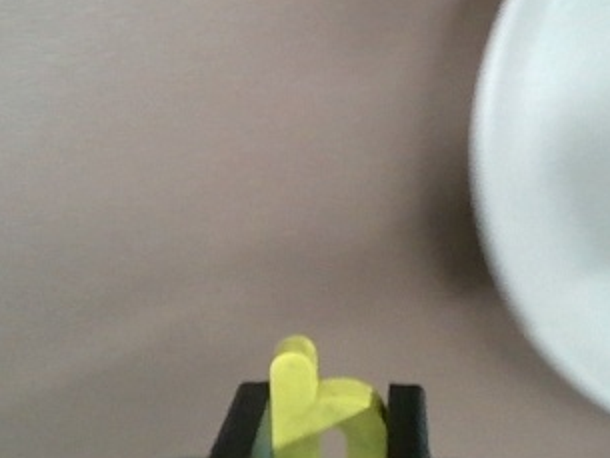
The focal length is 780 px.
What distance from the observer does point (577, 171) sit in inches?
8.56

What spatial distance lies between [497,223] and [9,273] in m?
0.147

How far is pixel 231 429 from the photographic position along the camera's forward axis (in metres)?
0.145

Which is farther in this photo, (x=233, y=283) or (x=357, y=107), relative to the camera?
(x=233, y=283)

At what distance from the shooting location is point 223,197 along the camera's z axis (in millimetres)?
235

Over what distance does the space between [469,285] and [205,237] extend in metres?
0.083

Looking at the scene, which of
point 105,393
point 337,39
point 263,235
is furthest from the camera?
point 105,393

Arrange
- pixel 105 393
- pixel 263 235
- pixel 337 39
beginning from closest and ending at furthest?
pixel 337 39 → pixel 263 235 → pixel 105 393

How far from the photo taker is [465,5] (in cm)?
21.2

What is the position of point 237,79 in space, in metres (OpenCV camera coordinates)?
(-0.019, -0.043, 0.223)

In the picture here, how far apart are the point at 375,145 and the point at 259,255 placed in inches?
1.94

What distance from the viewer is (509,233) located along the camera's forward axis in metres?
0.211

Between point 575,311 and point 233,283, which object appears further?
point 233,283

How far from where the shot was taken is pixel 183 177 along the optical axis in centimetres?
23.4

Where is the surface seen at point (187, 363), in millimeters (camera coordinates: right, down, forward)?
(-37, 42, 256)

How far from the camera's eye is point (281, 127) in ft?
0.745

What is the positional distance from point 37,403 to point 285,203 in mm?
105

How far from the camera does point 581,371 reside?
0.222 meters

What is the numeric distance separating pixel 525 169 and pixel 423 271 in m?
0.049

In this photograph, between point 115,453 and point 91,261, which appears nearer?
point 91,261

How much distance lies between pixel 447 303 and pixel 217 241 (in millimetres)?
74

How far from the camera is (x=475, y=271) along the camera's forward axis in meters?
0.240

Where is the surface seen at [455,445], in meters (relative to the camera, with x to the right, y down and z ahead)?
(0.051, 0.072, 0.263)
